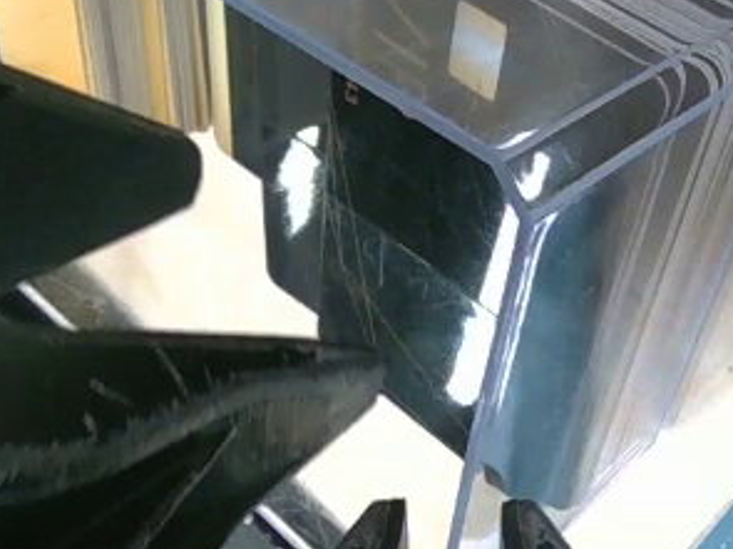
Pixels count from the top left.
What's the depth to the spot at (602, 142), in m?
0.111 meters

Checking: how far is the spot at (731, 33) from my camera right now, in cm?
12.7 centimeters

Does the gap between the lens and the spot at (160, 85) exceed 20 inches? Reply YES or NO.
NO

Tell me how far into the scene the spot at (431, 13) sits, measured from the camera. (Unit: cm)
12.4 centimeters

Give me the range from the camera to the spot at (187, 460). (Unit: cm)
12.5 centimeters

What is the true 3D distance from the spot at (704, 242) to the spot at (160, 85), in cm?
13.0 centimeters

